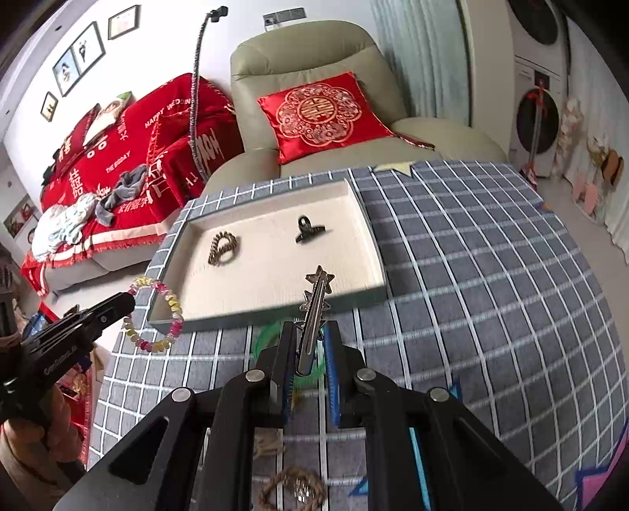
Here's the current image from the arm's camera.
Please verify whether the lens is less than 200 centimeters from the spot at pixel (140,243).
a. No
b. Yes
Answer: b
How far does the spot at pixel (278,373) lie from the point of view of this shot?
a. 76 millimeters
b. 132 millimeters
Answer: a
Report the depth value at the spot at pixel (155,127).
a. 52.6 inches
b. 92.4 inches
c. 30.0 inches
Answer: c
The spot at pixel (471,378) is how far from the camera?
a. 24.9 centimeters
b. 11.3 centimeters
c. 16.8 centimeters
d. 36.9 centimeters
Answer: c
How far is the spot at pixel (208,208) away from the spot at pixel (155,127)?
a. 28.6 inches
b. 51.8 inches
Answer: a
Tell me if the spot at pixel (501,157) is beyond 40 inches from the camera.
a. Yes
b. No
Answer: b
